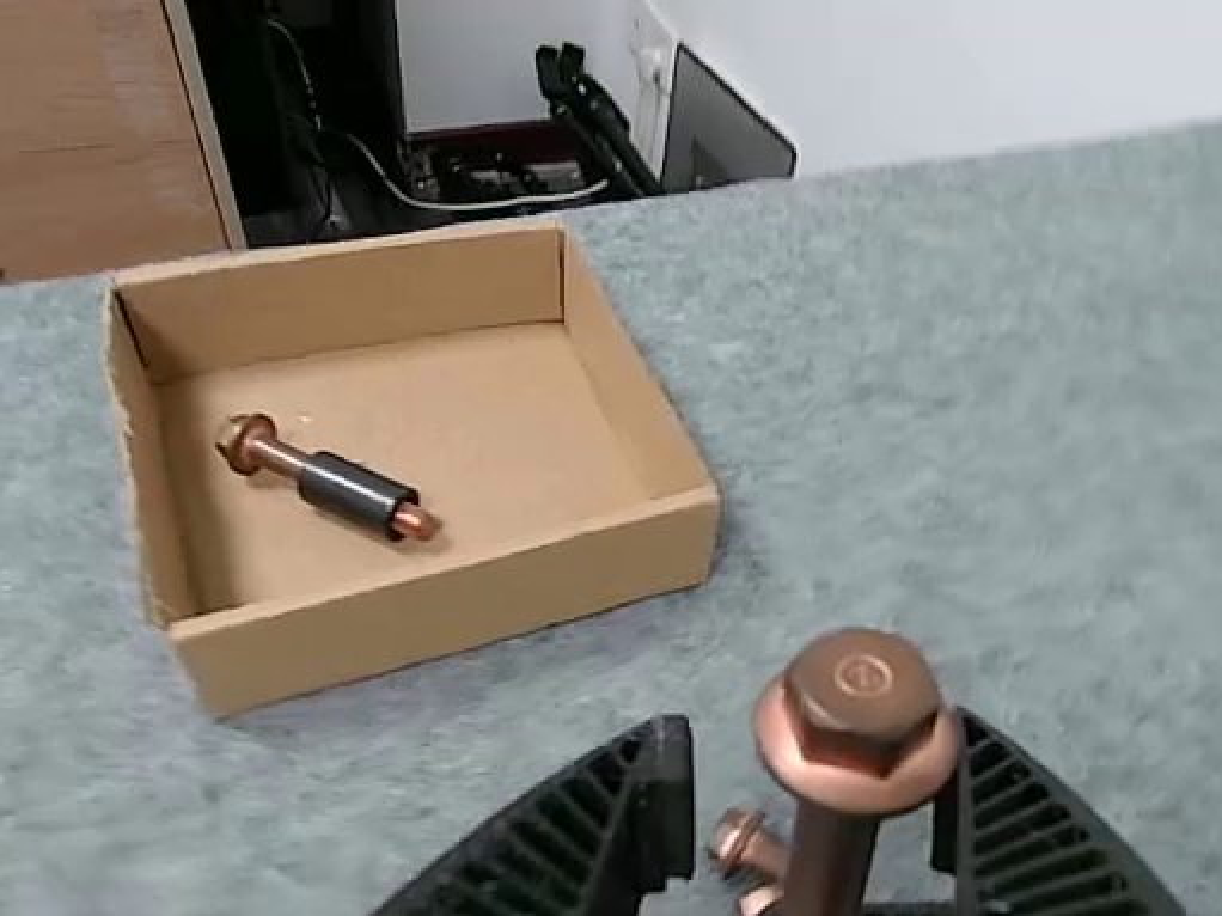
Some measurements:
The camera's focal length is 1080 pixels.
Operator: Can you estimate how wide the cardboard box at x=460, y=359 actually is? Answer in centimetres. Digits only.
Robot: 16.4
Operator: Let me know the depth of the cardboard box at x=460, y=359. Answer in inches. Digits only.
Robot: 16.7
